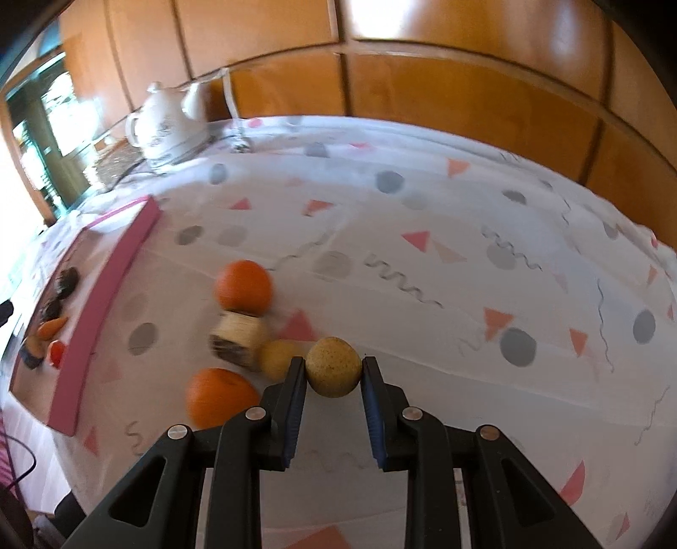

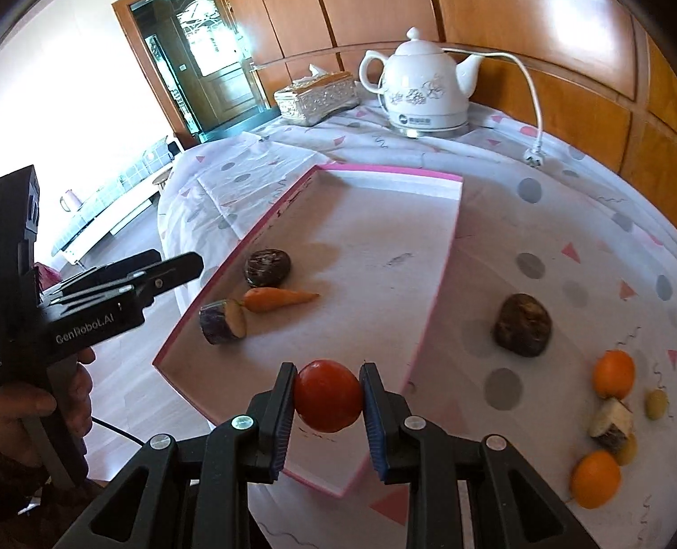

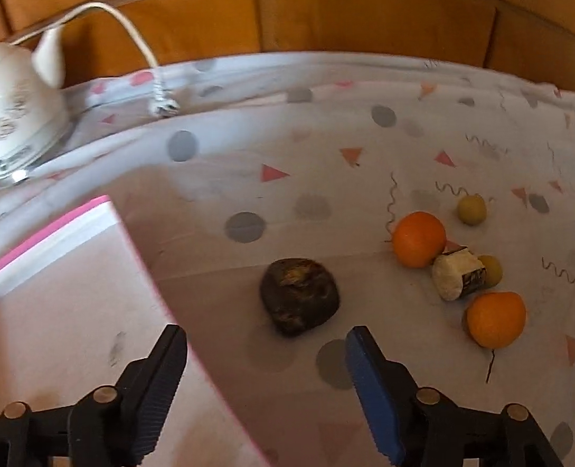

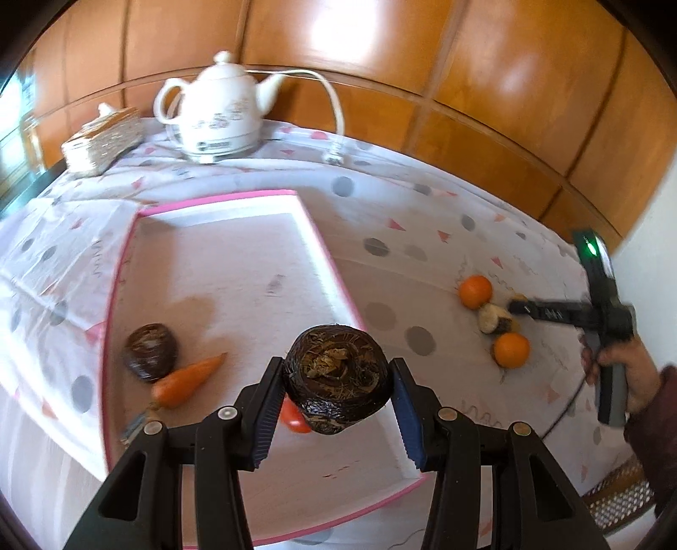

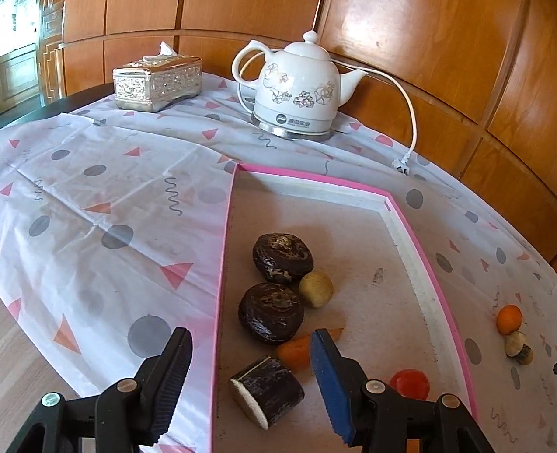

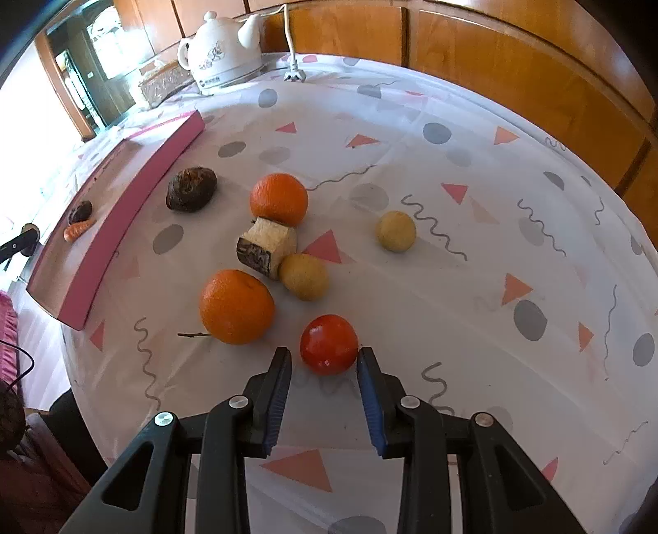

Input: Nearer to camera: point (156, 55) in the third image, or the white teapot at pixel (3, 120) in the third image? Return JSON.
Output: {"estimate": "white teapot at pixel (3, 120) in the third image"}
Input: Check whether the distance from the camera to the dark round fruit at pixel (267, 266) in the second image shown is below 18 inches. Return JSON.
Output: {"estimate": true}
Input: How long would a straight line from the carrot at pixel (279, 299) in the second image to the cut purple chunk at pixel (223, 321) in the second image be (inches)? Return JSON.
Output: {"estimate_in": 2.0}
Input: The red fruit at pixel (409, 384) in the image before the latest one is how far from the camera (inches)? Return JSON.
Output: {"estimate_in": 5.6}
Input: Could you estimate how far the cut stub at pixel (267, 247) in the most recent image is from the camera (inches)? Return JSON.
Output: {"estimate_in": 5.2}
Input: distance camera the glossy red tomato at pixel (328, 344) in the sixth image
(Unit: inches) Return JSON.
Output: {"estimate_in": 4.5}
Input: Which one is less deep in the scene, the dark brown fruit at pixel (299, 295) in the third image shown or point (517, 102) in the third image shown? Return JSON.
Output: {"estimate": "dark brown fruit at pixel (299, 295) in the third image shown"}
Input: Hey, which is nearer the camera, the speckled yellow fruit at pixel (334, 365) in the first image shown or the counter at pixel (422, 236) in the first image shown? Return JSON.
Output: {"estimate": "speckled yellow fruit"}
